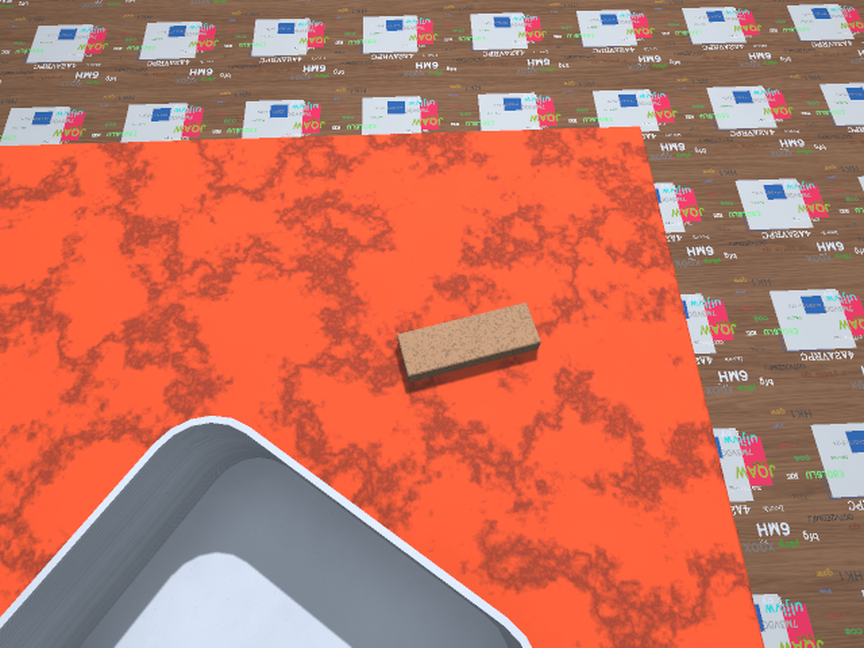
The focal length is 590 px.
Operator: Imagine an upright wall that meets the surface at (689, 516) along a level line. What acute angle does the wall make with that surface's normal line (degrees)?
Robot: 0
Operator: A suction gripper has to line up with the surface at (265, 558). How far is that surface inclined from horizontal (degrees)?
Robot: 0
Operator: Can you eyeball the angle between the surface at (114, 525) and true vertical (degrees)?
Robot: 0
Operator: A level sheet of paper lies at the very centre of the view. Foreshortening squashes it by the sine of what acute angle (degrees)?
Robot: 66
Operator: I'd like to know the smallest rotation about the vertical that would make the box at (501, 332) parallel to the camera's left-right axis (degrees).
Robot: 15
